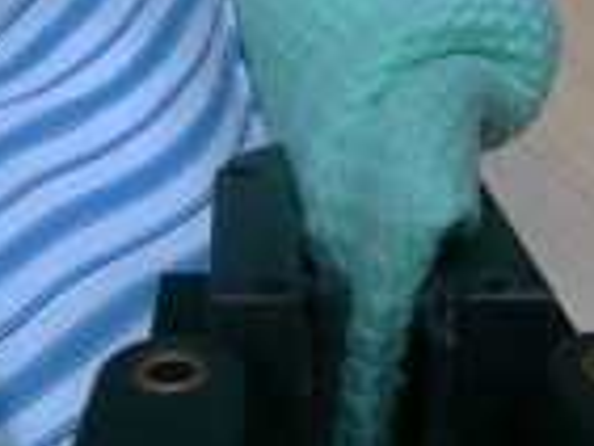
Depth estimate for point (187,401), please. Approximately 6.6 cm.
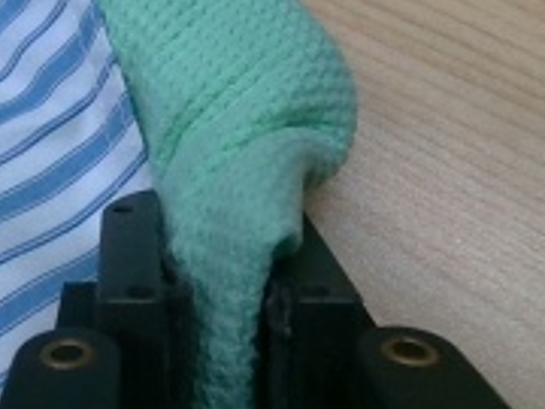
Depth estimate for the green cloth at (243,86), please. Approximately 9.0 cm.
